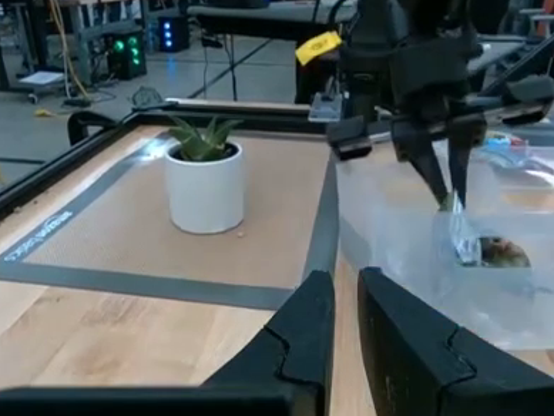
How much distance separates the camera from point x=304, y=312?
Around 0.081m
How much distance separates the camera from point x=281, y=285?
Around 0.381m
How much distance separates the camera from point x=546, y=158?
Around 0.538m
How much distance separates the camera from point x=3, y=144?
Around 3.083m
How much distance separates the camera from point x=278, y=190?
Around 0.546m
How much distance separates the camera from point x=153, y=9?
Around 5.144m
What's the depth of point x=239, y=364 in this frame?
Around 0.064m
